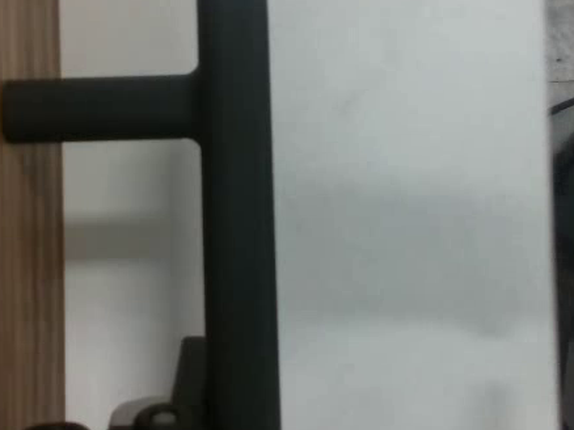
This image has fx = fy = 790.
(1) Is the separation between the matte black bar handle at pixel [235, 203] and the camera under 9 inches? Answer yes or no.
Solution: Yes
(2) Tell me the distance from the viewpoint to the surface at [532, 240]. [inches]
Solution: 9.6
(3) What's the distance from my viewpoint to the surface at [344, 340] (inches)?
Solution: 9.5
(4) Which is further off, the surface at [190, 363] or the surface at [357, 108]?
Solution: surface at [357, 108]
